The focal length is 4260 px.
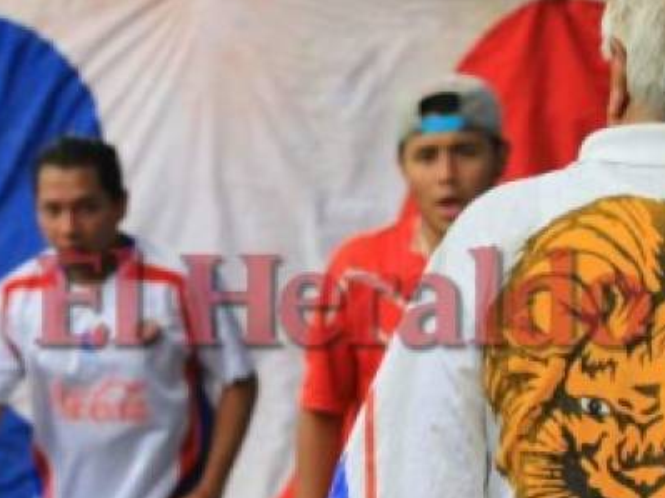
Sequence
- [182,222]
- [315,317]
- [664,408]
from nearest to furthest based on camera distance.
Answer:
1. [664,408]
2. [315,317]
3. [182,222]

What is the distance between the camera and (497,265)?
4.81 m

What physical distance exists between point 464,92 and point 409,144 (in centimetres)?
16

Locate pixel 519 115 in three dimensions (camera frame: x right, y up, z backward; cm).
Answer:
(54, 39, -1233)

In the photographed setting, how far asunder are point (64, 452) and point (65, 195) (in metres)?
0.61

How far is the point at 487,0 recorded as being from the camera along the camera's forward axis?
12.4 m

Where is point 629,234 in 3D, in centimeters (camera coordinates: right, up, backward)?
(33, 2, -480)

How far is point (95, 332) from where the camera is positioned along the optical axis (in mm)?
10018

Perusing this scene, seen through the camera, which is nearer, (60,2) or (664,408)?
(664,408)

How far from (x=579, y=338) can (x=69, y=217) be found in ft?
17.6

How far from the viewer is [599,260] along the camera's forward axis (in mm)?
4782

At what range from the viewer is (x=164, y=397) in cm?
1005

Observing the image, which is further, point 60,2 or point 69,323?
point 60,2

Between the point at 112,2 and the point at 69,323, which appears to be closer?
the point at 69,323

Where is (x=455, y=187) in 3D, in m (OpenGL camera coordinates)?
(0.26, 0.13, -8.91)

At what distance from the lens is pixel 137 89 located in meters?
12.5

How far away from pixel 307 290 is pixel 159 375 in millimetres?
1872

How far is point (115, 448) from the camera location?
1001 cm

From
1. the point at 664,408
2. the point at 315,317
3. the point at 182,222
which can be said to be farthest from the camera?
the point at 182,222

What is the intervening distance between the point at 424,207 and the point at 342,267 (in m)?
0.22

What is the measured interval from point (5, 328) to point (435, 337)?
5.19 m

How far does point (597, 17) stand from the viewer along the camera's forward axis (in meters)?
12.5

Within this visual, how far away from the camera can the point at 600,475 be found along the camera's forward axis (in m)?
4.75
